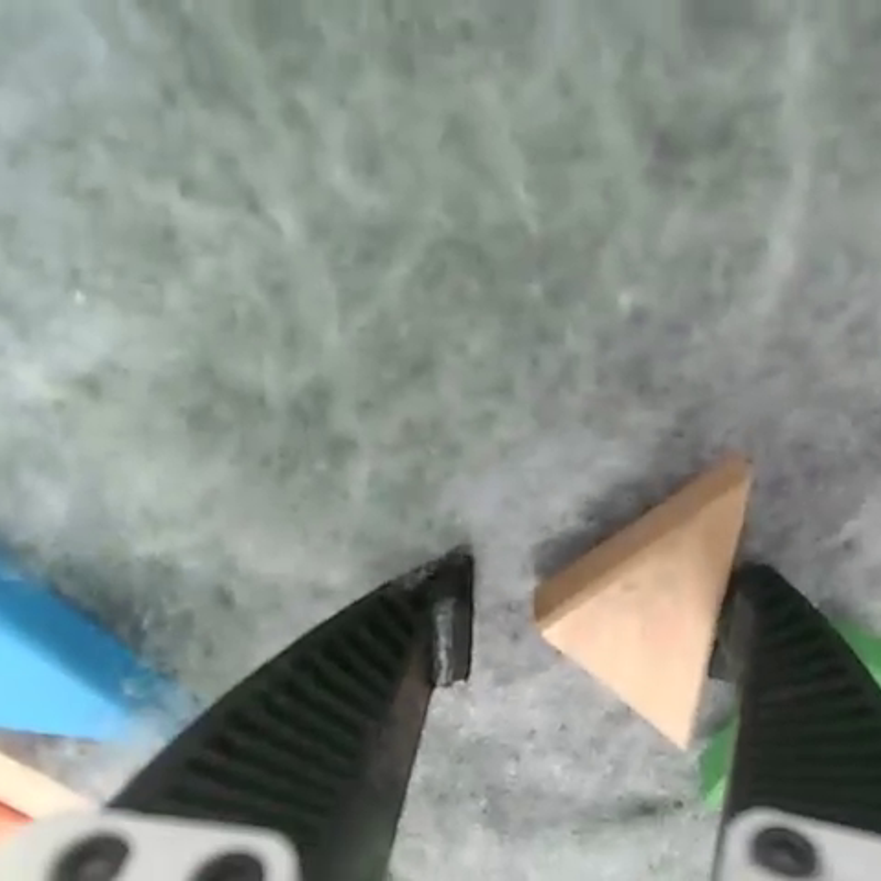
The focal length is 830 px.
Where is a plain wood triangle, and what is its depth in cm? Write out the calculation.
Position in the image: (650, 617)
Edge pixels: (566, 567), (719, 604)
Span in the image = √((719 - 566)² + (604 - 567)²) = 157 px
Real span ≈ 2.2 cm
Distance = focal length × real span / span in the image = 830 × 2.2 / 157 = 11.6 cm
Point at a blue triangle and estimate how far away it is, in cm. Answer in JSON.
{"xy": [8, 652], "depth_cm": 11.3}
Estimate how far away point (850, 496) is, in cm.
10.4
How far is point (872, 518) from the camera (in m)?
0.106
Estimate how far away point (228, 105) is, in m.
0.078
